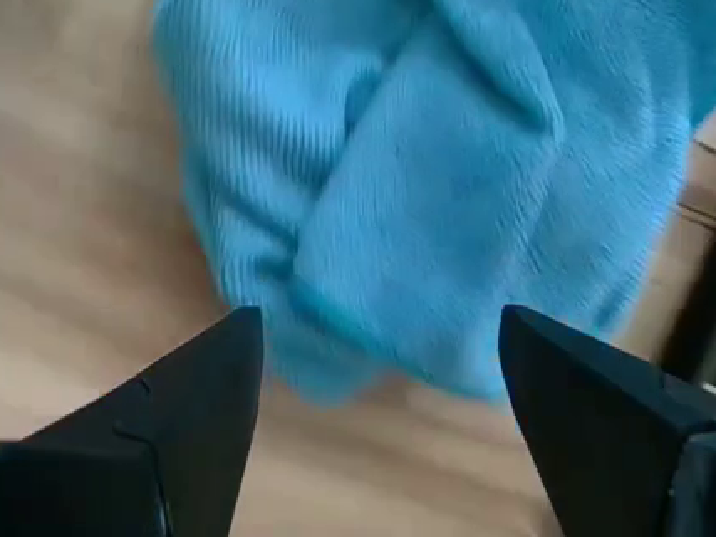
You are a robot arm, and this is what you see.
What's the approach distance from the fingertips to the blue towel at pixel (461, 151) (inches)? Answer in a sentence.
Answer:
Ignoring sideways offset, the blue towel at pixel (461, 151) is ahead of the fingertips along the gripper's pointing direction by 1.8 inches.
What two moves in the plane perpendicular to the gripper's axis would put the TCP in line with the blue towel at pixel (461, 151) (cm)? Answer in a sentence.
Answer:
To center the blue towel at pixel (461, 151) on the tool axis, the gripper moves 2.2 centimeters to the right and 2.6 centimeters up.
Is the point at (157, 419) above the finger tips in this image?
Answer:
No.
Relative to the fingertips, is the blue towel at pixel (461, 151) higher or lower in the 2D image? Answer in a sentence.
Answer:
In the 2D image, the blue towel at pixel (461, 151) appears higher than the fingertips.
